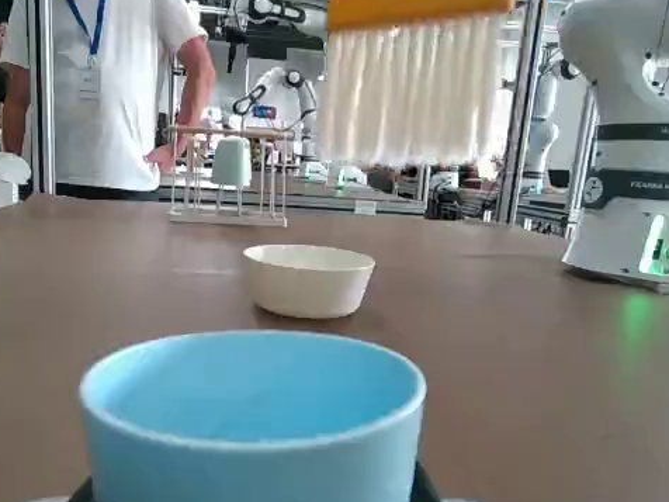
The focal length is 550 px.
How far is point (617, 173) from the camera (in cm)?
71.0
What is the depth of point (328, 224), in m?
1.14
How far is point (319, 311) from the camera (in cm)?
45.5
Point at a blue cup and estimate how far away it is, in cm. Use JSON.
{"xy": [252, 454], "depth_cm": 8.7}
